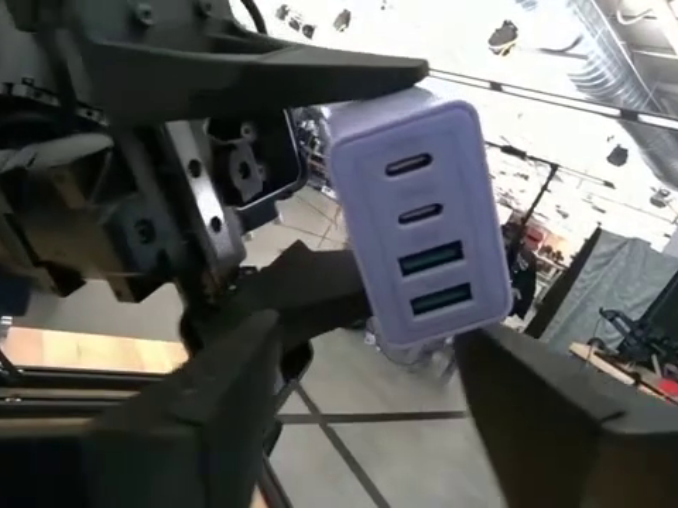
Prompt: Estimate how far from the lens the point at (660, 151) is. I need it in centimeters. Round it.
Response: approx. 404 cm

Prompt: does the point at (41, 402) exceed 100 cm in distance from the camera
Response: no

Prompt: What's the camera depth reading for the point at (479, 24) (centimeters)? Round it.
Response: approx. 431 cm

Prompt: Is it the case that the point at (163, 112) lies farther from the camera than the point at (206, 378)?
Response: yes

Prompt: Is the separation between the point at (349, 55) and the camera under 5.1 cm?
Response: no

Prompt: Could you estimate how far the point at (312, 86) is from the camera (centimeters)? Round it.
Response: approx. 10 cm

Prompt: How long would a straight line from the point at (660, 151) to the point at (206, 378) be (centimeters)? Round it.
Response: approx. 497 cm

